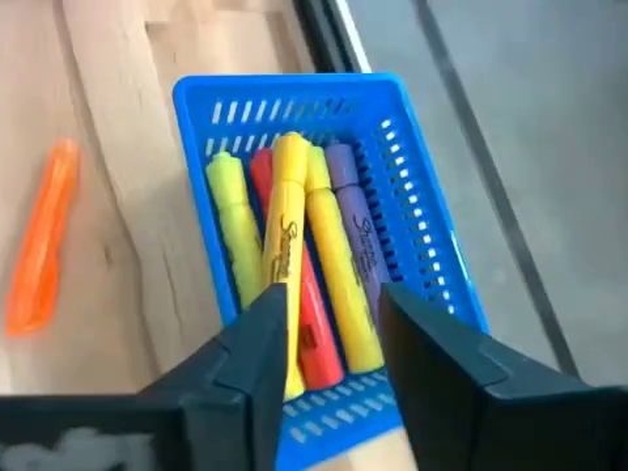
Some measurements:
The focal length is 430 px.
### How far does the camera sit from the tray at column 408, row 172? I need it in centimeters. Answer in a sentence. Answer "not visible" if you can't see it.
The scene depth at the tray at column 408, row 172 is 21.1cm.

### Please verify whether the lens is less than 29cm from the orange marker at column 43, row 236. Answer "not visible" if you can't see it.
yes

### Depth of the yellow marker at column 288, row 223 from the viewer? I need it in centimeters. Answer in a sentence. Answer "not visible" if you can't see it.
In camera coordinates, the yellow marker at column 288, row 223 has a depth of 19.0cm.

